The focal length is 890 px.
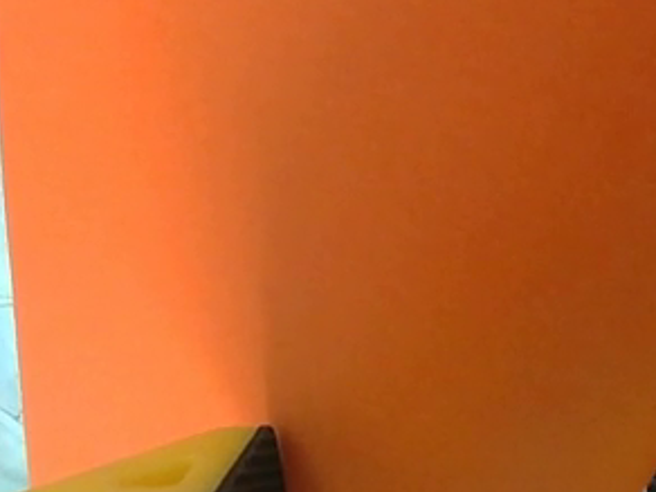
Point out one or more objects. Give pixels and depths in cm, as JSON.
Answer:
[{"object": "paper", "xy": [472, 46], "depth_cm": 7.0}]

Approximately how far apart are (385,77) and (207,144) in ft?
0.083

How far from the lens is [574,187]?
7.0cm

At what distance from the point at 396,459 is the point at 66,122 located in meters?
0.055

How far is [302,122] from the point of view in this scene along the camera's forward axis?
8.6 cm

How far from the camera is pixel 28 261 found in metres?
0.133

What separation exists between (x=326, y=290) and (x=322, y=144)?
0.055ft

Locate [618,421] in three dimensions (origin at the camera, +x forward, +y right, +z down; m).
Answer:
(0.081, 0.027, 0.016)

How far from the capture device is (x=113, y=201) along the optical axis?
111 mm

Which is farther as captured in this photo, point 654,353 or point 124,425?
point 124,425

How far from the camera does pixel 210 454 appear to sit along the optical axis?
0.087 meters

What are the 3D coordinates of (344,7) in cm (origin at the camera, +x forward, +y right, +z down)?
(7.6, 0.1, -2.1)

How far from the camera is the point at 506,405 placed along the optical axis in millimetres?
85

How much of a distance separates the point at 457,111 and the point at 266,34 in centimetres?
2.1

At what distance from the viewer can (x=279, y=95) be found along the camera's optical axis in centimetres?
8.5

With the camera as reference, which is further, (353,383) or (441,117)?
(353,383)

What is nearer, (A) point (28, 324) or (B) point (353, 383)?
(B) point (353, 383)

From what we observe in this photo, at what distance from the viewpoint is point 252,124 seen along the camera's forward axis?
89 mm
